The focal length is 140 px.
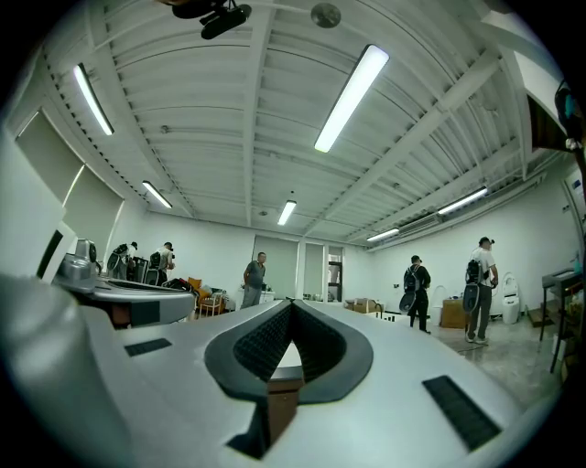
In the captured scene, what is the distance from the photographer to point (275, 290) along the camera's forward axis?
13.987ft

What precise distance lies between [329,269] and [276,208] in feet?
10.019

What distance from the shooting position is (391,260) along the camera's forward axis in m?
4.392

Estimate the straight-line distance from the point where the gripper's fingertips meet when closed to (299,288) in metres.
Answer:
4.630

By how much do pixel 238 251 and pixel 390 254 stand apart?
530.7cm

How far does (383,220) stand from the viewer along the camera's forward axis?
11.590ft

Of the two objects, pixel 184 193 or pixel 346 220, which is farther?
pixel 346 220

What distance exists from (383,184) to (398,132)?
109.0 cm

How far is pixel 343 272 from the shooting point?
4883 mm

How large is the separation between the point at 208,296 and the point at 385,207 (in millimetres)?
5004

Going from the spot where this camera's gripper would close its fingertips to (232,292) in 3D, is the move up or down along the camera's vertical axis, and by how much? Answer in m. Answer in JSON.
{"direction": "down", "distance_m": 1.728}

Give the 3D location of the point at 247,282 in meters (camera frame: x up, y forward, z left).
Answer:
(-1.104, 2.909, 1.038)

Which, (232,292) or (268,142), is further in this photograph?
(232,292)

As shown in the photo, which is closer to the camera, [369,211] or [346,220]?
[369,211]

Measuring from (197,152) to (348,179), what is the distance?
8.577ft

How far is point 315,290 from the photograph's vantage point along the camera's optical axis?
15.169 feet

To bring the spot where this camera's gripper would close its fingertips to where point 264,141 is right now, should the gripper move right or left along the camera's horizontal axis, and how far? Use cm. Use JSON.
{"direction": "left", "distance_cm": 40.7}

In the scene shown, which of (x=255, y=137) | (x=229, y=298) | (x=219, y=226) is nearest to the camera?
(x=255, y=137)

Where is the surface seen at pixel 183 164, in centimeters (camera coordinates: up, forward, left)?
(129.6, 200.9, 205.5)

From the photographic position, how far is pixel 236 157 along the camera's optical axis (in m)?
1.968

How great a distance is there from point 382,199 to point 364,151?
1.471m

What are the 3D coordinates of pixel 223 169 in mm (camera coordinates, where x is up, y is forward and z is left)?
(1159, 2213, 1268)

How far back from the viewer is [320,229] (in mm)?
4668

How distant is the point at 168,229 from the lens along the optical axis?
3.613m

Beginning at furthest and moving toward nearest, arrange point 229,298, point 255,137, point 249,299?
1. point 229,298
2. point 249,299
3. point 255,137

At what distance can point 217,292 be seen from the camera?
3259 millimetres

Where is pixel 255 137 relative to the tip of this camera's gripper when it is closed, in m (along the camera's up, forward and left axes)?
(1.360, 1.517, 0.512)
